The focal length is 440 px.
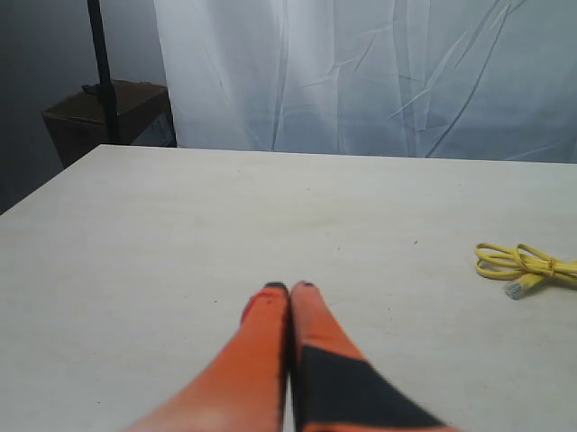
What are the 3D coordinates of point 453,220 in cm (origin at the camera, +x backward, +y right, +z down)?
(-52.1, 19.5, 2.8)

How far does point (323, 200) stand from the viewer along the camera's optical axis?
56.6 cm

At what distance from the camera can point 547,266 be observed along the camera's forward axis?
0.418 m

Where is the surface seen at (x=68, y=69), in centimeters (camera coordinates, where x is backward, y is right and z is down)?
(-98.6, -48.2, -27.8)

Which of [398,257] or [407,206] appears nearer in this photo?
[398,257]

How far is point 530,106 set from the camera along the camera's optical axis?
0.733m

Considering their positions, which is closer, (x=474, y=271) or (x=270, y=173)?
(x=474, y=271)

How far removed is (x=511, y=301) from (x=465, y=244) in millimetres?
88

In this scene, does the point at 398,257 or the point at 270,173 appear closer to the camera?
the point at 398,257

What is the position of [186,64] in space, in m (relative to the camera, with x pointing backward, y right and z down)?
(-0.776, -0.176, -0.229)

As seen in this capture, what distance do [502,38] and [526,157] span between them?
21.0 cm

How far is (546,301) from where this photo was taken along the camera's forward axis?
0.402 metres

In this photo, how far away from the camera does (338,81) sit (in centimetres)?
76.7

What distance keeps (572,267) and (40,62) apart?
1058mm

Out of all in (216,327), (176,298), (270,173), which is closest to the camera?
(216,327)

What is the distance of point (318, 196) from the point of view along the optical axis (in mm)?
575

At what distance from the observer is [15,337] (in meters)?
0.372

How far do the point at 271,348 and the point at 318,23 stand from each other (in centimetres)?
71.7

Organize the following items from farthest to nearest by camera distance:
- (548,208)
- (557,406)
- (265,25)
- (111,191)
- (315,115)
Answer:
1. (315,115)
2. (265,25)
3. (111,191)
4. (548,208)
5. (557,406)

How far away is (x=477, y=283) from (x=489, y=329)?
0.060 meters

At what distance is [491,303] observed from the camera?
40.0 centimetres

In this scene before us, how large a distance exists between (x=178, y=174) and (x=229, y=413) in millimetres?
600

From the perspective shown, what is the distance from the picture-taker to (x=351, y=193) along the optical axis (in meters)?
0.579
